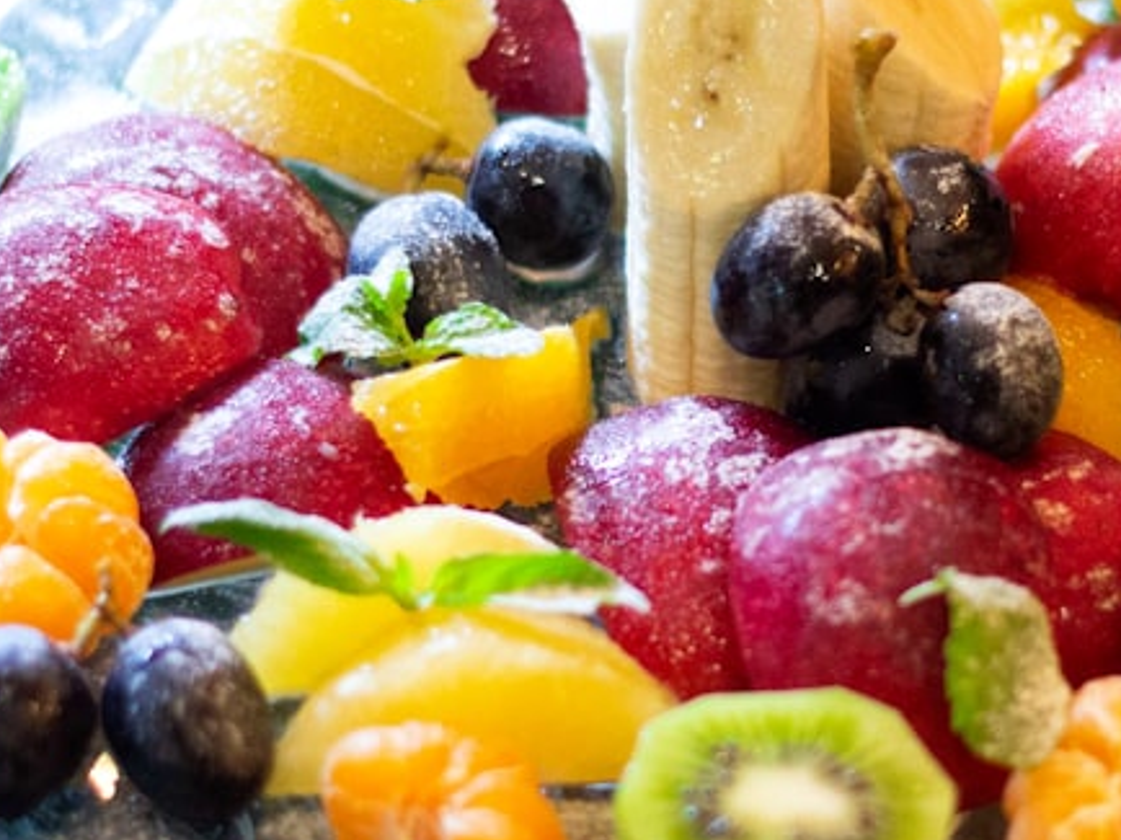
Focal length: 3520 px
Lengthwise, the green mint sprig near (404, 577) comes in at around 7.3 cm.
